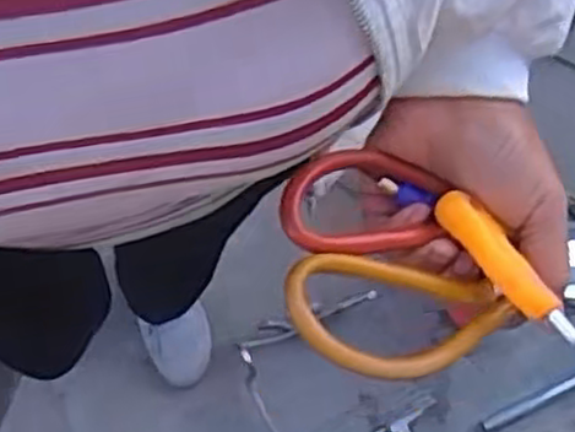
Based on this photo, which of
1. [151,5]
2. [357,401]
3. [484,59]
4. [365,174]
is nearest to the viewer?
[151,5]

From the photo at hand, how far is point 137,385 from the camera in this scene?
1380mm

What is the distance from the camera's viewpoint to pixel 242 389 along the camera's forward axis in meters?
1.364

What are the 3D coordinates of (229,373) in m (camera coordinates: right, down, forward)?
(-0.089, 0.243, 1.374)

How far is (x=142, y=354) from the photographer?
4.577 feet

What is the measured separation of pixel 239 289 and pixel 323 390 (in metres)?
0.209

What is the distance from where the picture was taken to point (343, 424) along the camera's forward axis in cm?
136.9

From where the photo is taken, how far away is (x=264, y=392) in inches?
54.08

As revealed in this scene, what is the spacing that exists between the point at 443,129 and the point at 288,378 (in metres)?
1.045

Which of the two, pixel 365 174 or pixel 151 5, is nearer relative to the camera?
pixel 151 5

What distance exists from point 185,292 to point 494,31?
36.72 inches

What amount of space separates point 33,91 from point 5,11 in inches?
0.98

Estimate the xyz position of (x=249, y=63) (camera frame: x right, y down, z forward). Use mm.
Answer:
(-11, -45, 260)

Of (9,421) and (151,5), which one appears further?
(9,421)

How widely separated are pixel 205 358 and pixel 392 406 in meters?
0.294

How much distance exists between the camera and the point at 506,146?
40.4 cm

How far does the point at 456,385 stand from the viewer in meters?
1.402

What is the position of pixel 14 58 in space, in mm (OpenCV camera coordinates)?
(-75, -43, 239)

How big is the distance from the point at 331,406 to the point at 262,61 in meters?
1.173

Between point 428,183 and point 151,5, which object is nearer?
point 151,5

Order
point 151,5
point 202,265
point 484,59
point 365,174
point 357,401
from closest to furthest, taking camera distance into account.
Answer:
point 151,5 < point 484,59 < point 365,174 < point 202,265 < point 357,401

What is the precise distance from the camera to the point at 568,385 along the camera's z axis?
135.4 centimetres

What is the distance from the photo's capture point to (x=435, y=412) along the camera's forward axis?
1394 millimetres
